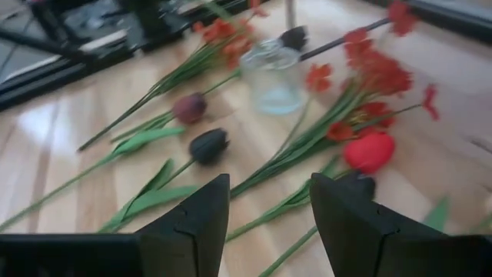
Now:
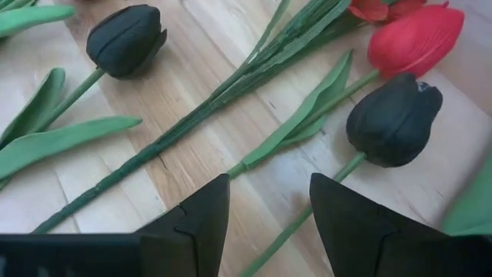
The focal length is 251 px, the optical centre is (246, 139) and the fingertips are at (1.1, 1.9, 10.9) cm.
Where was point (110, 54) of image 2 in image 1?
[200, 152]
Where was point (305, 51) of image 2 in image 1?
[306, 155]
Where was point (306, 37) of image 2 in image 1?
[304, 147]
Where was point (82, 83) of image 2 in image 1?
[182, 166]
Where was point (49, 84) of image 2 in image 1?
[166, 166]
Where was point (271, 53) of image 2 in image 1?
[286, 155]
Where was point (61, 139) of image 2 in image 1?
[166, 195]
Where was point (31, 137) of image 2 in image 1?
[154, 192]
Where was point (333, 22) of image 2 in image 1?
[319, 141]
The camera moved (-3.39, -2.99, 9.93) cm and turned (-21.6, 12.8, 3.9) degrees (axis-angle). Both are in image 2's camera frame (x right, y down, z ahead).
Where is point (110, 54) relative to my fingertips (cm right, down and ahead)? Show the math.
Same point in image 1: (200, 152)
Lens distortion: small, but the parallax is too slight for a reliable depth
Depth by eye ≈ 13.5 cm
Right of the camera = (x - centre x) × depth / focal length = (110 - 246) × 13.5 / 251 = -7.3 cm
Down from the camera = (y - centre y) × depth / focal length = (54 - 139) × 13.5 / 251 = -4.6 cm
From the fingertips = (right, down, depth) - fingertips = (-7.3, -4.6, 13.5) - (1.1, 1.9, 10.9) = (-8.4, -6.5, 2.6) cm
Between the fingers? no
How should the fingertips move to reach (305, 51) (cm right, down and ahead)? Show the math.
Same point in image 1: (306, 155)
Lens distortion: small
Corrected for the turn = (306, 155) rotated by (21.6, -12.8, -3.9) degrees = (247, 56)
Parallax in x = 247 - 305 = -58 px
Pixels from centre = 247 - 246 = 1 px
Depth = (focal length × move right - pixels from centre × move ahead) / parallax = (251 × (-3.39) - 1 × 9.93) / (-58) = (-850.89 - 9.93) / (-58) = -860.82 / (-58) = 14.8 cm
Right of the camera = (x - centre x) × depth / focal length = (305 - 246) × 14.8 / 251 = 3.5 cm
Down from the camera = (y - centre y) × depth / focal length = (51 - 139) × 14.8 / 251 = -5.2 cm
From the fingertips = (right, down, depth) - fingertips = (3.5, -5.2, 14.8) - (1.1, 1.9, 10.9) = (2.4, -7.1, 3.9) cm
Between the fingers? no
